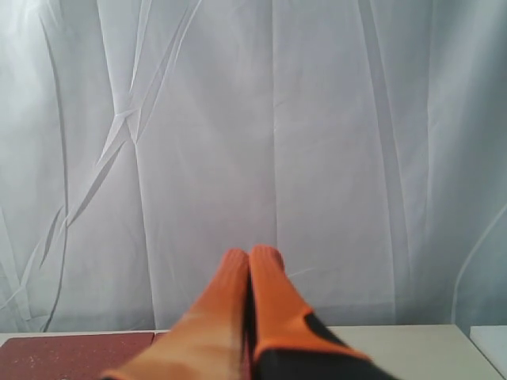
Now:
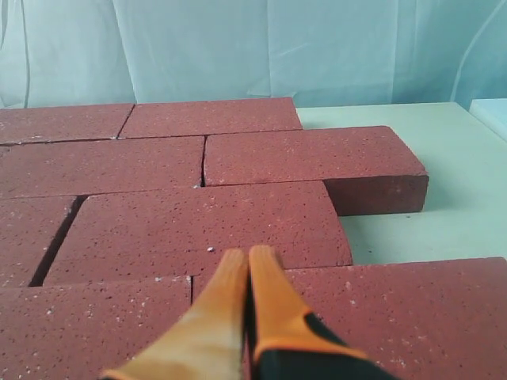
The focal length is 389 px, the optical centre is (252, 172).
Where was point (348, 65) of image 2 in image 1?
[352, 286]
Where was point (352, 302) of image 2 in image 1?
out of view
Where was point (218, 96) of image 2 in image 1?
hidden
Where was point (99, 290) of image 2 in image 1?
out of view
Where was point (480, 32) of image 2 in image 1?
[468, 261]
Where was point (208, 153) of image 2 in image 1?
out of view
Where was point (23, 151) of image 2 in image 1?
out of view
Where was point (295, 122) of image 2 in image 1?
hidden
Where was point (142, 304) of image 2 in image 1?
out of view
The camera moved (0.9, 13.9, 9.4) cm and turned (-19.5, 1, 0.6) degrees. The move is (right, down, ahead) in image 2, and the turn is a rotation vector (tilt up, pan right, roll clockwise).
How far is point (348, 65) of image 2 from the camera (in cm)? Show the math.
Match in image 1: (352, 286)
Lens distortion: small
With the camera's turn undone = (352, 286) rotated by (19.5, -1, -0.6) degrees = (342, 149)
Parallax in y = 149 - 65 = 84 px
Pixels from centre = 149 - 172 = -23 px
Depth = (focal length * move down - pixels from centre * move ahead) / parallax = (389 * 13.9 - (-23) * 9.4) / 84 = (5407.1 - (-216.2)) / 84 = 5623.3 / 84 = 66.9 cm
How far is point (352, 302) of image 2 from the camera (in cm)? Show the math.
Match in image 1: out of view, so can't triangulate
Depth by eye: about 26.4 cm
